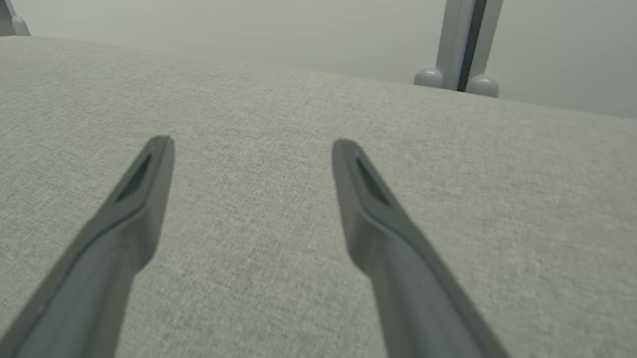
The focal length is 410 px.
Prompt: Is the spot at column 497, row 138 less than 40cm out from the lens?
Response: Yes.

Prompt: Which one is closer to the lens, the spot at column 511, row 11 or the spot at column 535, row 284, in this image?
Response: spot at column 535, row 284

Prompt: Hey, which is nearer the camera, the spot at column 532, row 292 or the spot at column 123, row 192?
Response: spot at column 123, row 192

Prompt: How far do you reckon the spot at column 497, row 138 is from the spot at column 204, row 357 in centimetres? Digits only.
Response: 21.0

Prompt: Does the spot at column 100, row 302 sit beyond the 13cm mark from the camera?
Response: No.

Prompt: How far into the scene is the spot at column 204, row 357, counting from the camera in centimetres? Digits only.
Response: 15.0

